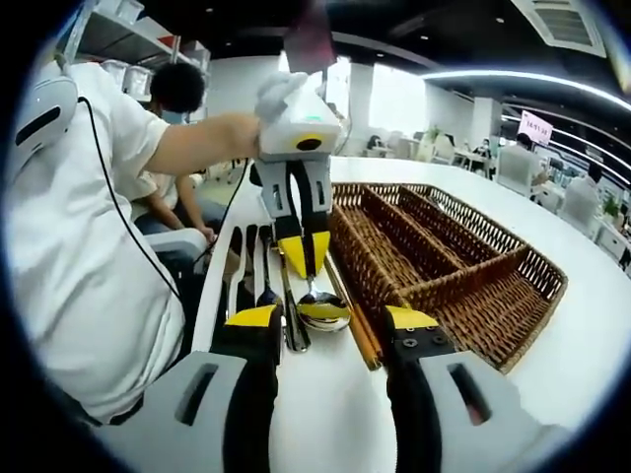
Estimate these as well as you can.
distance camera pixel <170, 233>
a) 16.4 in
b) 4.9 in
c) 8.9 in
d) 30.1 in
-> a) 16.4 in
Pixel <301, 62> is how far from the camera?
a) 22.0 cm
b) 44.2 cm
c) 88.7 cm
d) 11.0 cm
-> c) 88.7 cm
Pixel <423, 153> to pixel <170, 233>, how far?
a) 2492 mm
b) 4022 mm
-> b) 4022 mm
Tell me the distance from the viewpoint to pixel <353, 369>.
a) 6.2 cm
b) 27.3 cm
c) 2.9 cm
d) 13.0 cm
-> d) 13.0 cm
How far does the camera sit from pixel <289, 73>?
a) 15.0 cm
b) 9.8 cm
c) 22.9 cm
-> a) 15.0 cm
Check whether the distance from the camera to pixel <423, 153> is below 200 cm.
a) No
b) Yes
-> a) No
